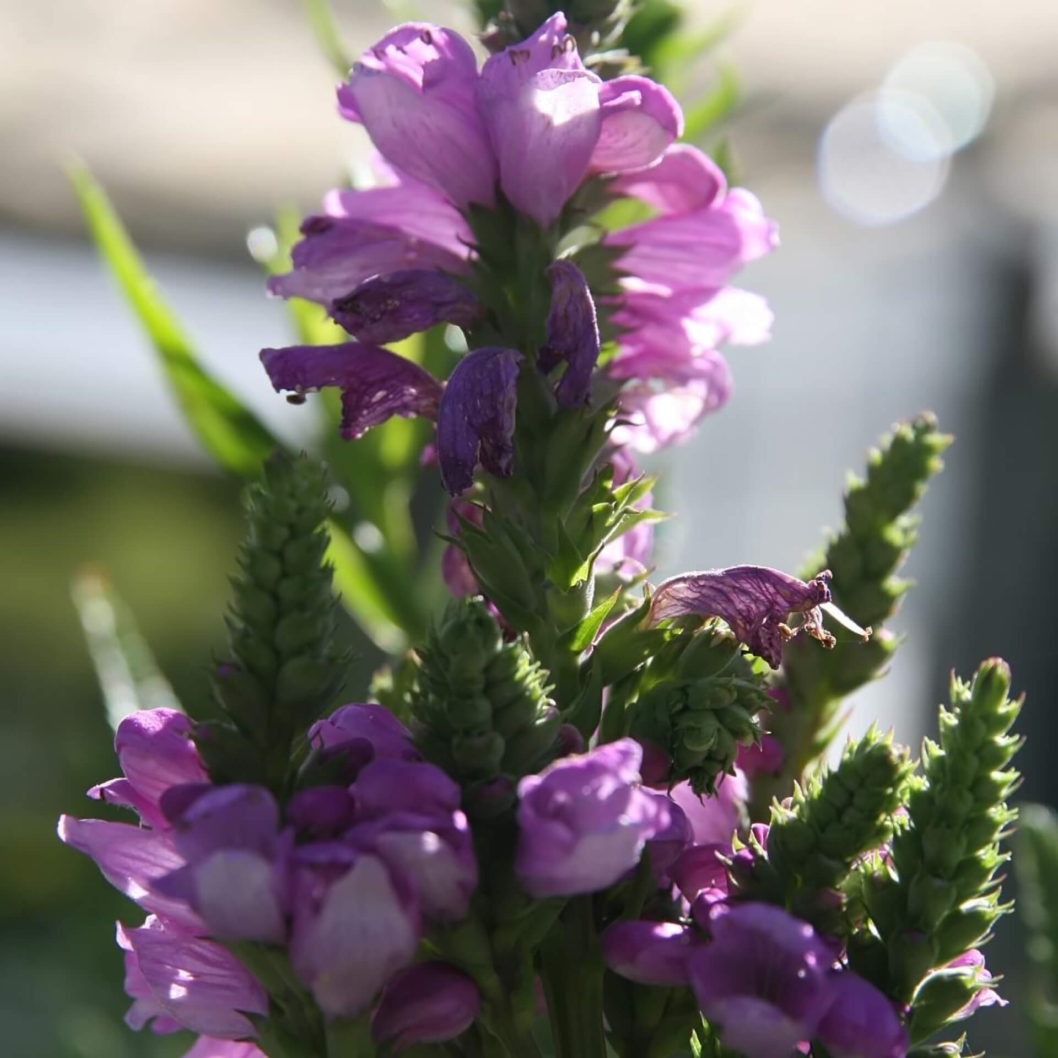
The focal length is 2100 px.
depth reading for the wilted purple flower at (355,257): 9.3 inches
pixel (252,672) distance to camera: 7.5 inches
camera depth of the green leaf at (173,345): 12.7 inches
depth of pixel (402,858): 7.2 inches
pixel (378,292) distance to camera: 8.7 inches
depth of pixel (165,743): 7.8 inches
